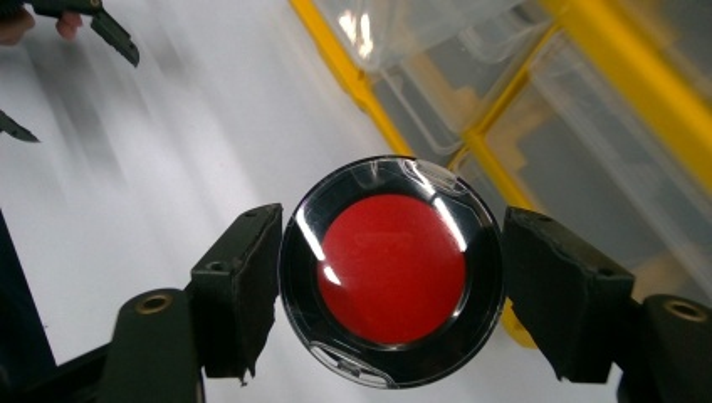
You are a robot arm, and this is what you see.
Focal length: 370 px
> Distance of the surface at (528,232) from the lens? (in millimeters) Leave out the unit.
82
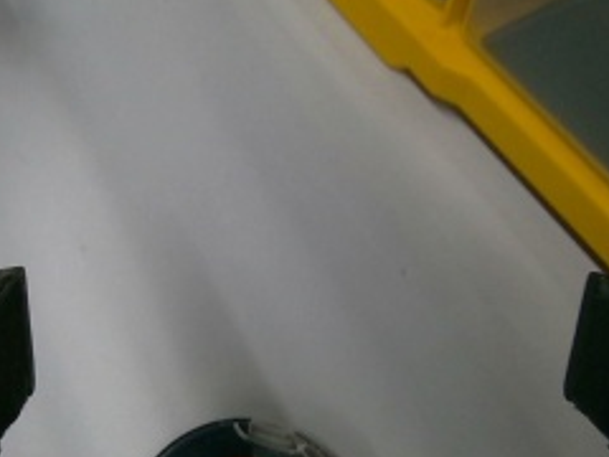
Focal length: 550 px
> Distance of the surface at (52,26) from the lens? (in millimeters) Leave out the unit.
228
